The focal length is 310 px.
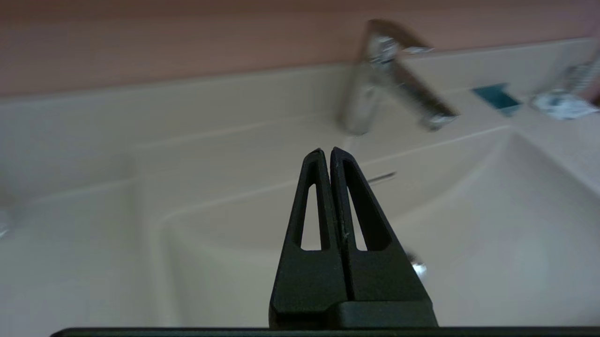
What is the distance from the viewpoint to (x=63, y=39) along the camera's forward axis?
304mm

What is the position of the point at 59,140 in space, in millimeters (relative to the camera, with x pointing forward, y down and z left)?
(350, -39, 281)

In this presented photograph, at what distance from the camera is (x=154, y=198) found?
1.128ft

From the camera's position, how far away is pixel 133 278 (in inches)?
13.37

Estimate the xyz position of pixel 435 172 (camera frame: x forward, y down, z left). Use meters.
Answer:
(0.487, -0.002, -0.218)

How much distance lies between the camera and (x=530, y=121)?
63.3cm

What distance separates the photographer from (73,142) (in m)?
0.359

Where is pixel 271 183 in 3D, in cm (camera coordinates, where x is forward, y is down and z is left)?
(37.8, 1.2, 3.6)

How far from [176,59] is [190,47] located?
0.072 feet

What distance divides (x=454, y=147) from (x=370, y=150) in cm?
14.8

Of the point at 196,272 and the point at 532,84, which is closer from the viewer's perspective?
the point at 196,272

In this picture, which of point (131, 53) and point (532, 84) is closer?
point (131, 53)

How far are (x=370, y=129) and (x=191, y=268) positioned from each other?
318 millimetres

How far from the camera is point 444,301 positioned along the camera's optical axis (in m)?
0.422

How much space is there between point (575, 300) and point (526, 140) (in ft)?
0.811

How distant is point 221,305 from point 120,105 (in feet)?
0.864

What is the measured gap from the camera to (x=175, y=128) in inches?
15.84

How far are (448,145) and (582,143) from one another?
0.359 m

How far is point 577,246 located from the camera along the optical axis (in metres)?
0.441

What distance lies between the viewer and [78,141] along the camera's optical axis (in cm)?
36.0

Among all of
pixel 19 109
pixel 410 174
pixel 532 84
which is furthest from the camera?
pixel 532 84

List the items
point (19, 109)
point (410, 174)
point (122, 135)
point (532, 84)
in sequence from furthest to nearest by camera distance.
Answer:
point (532, 84), point (410, 174), point (122, 135), point (19, 109)

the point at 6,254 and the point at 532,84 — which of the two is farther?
the point at 532,84
